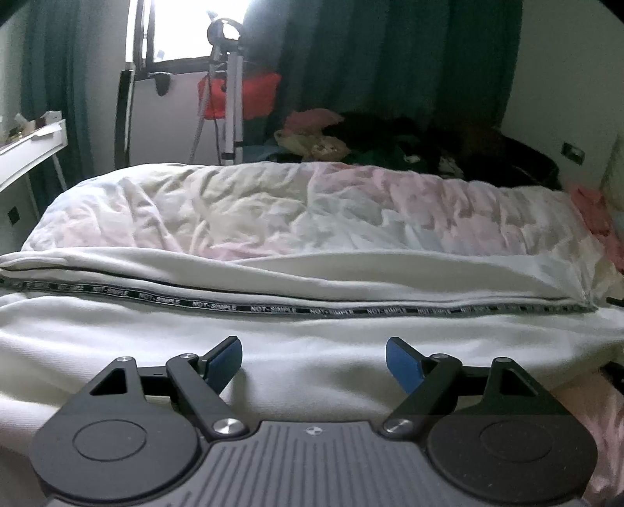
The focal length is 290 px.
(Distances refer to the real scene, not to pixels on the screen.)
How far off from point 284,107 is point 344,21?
1.973ft

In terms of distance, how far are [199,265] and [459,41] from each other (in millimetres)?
1922

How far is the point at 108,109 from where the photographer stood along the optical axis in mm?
1174

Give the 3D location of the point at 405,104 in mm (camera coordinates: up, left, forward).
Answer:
(958, -515, 1437)

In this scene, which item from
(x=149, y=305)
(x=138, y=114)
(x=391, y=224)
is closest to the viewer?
(x=149, y=305)

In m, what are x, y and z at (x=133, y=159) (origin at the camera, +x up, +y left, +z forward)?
(0.650, 1.065, 1.378)

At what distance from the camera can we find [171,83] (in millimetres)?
1198

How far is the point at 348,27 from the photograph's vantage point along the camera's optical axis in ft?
3.723

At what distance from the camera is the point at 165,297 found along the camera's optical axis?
0.256 metres

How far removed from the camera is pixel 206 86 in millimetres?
905

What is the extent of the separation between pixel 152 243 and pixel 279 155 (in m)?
1.019

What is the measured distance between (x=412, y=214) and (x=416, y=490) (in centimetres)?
52.8

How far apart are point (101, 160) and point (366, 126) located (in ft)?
5.100

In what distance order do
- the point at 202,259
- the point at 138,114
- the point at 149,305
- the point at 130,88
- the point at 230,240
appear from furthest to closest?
the point at 138,114
the point at 130,88
the point at 230,240
the point at 202,259
the point at 149,305

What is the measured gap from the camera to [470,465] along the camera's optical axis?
4.2 centimetres

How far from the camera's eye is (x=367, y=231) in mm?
463

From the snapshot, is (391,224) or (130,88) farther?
(130,88)

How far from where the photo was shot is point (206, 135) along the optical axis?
1032 millimetres

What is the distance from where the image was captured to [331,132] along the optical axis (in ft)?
4.206

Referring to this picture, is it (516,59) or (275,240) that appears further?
(516,59)

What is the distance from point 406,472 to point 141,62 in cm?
190.6

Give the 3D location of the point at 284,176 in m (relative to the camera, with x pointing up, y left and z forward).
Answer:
(0.184, 0.062, 0.547)

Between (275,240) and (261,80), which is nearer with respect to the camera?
(275,240)
